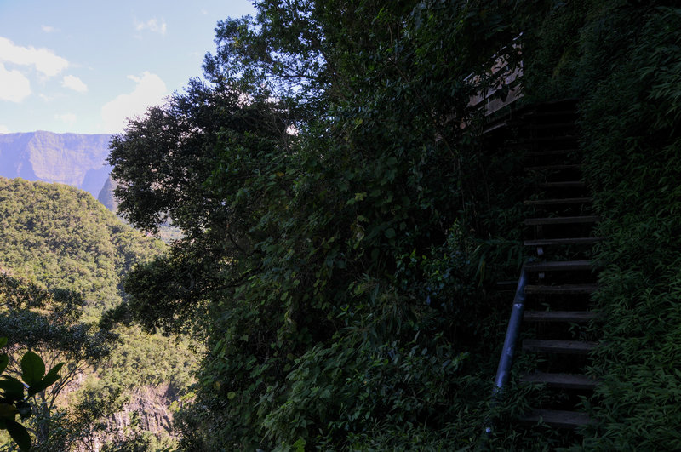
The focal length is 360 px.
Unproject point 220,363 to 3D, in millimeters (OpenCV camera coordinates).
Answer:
(-1398, 1602, 4168)

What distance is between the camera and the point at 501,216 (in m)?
3.60

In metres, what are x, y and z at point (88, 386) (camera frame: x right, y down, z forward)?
(-17.22, 10.96, 24.41)

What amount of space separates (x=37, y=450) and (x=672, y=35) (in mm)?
13693

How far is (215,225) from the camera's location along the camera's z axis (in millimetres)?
8617

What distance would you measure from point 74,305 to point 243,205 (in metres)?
11.3

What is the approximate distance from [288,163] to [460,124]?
2.07m

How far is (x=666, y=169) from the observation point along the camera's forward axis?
8.35ft

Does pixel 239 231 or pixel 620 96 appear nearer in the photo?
pixel 620 96

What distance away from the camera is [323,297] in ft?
12.5

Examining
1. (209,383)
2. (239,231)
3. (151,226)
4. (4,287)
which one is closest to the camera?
(209,383)

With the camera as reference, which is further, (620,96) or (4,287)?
(4,287)

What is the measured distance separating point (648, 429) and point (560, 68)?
6.15 m

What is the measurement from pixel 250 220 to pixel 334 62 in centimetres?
340

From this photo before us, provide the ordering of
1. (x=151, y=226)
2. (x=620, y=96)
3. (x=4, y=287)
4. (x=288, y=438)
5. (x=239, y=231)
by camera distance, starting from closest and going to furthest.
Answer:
(x=288, y=438) → (x=620, y=96) → (x=239, y=231) → (x=151, y=226) → (x=4, y=287)

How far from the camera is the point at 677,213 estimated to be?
7.70 feet

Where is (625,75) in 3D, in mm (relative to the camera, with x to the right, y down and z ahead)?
(2582, -1366, 3232)

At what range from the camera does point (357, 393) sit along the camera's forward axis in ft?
8.93

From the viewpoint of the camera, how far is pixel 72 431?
10578 mm

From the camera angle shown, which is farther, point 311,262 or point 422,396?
point 311,262

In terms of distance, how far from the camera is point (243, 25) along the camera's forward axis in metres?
7.56

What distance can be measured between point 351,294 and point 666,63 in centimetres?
306

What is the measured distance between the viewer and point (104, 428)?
11.6 metres
